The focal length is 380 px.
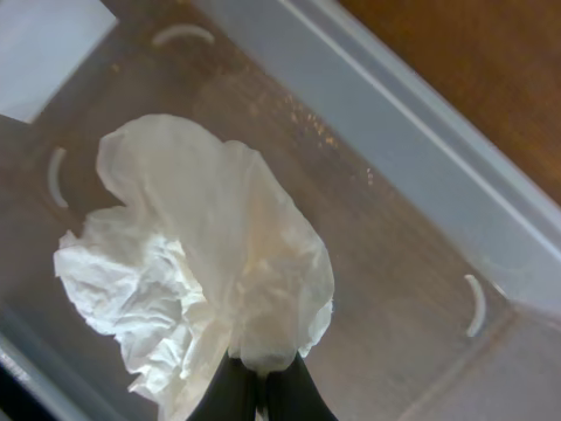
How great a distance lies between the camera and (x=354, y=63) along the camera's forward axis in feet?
0.769

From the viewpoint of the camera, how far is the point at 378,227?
0.798ft

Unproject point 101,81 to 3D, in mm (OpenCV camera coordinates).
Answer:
(-118, -85, 243)

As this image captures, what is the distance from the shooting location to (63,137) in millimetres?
244

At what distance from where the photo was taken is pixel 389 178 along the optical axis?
0.796 feet

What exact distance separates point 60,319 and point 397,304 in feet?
0.733

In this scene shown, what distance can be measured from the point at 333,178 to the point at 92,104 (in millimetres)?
164

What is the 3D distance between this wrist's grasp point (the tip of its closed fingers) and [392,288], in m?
0.168

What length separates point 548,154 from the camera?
0.794 ft

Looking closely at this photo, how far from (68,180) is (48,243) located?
1.75 inches

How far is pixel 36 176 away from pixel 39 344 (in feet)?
0.373

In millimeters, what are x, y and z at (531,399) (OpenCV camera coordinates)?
(159, 120, 245)

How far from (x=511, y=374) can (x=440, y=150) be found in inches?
5.91

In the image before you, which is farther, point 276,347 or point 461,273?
point 461,273

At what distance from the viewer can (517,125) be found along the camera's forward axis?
0.242 metres

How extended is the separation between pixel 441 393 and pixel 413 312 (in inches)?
2.19

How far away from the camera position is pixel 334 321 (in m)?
0.245

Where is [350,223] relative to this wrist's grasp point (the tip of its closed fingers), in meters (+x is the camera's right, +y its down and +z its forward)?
(0.048, -0.025, 0.148)

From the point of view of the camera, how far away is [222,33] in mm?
241

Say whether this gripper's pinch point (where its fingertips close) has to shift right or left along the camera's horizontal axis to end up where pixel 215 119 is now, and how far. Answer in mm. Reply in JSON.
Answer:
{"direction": "left", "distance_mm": 37}

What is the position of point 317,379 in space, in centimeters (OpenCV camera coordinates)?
(2.4, 10.9, 24.6)

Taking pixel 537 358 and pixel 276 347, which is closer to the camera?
pixel 276 347

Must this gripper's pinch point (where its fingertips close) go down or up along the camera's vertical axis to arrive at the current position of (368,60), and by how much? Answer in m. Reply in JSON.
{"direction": "up", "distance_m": 0.124}

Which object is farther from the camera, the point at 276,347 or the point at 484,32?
the point at 484,32

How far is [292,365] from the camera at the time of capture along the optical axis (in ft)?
0.236
